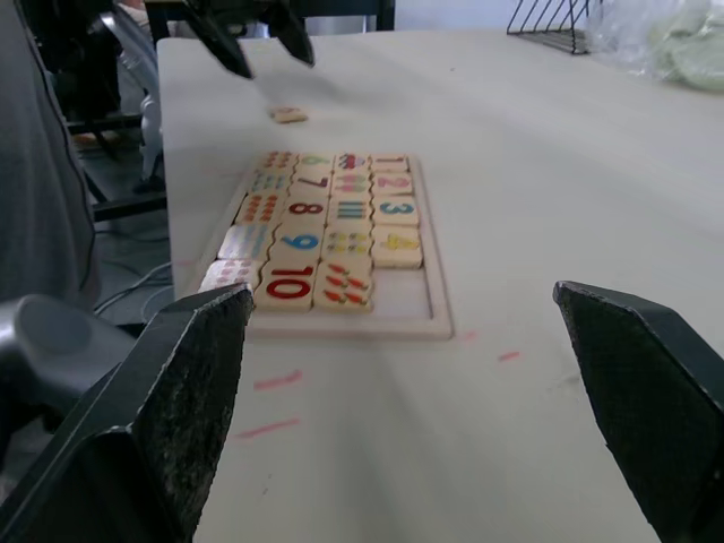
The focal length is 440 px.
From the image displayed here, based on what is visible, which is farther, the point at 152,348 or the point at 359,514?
the point at 359,514

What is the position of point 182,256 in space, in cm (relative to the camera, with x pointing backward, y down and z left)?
(-25.2, -0.8, 10.3)

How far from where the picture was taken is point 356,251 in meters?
0.256

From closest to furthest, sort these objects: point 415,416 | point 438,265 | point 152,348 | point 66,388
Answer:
point 152,348
point 415,416
point 438,265
point 66,388

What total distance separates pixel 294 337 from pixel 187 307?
0.415 ft

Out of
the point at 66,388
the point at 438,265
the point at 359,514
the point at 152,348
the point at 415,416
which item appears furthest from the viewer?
the point at 66,388

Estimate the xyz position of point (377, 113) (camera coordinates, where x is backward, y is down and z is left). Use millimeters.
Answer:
(-461, -162, -14)

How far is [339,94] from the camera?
1.678 feet

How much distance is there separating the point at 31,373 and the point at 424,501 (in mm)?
353

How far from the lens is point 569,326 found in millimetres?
100

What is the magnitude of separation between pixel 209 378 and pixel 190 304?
1.4 centimetres

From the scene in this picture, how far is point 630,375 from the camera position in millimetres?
76

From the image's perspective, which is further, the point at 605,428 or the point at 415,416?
the point at 415,416

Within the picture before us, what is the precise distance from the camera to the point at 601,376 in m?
0.086

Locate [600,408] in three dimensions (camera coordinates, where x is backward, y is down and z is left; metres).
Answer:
(-0.086, 0.027, -0.045)

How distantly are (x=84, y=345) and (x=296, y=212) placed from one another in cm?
26.8

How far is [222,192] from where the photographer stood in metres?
0.315

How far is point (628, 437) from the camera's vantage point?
7.7cm

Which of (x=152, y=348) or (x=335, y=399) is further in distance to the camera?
(x=335, y=399)

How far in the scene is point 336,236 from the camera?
26.8 centimetres

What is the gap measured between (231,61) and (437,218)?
25.8 centimetres

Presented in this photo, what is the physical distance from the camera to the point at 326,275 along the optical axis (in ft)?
0.778
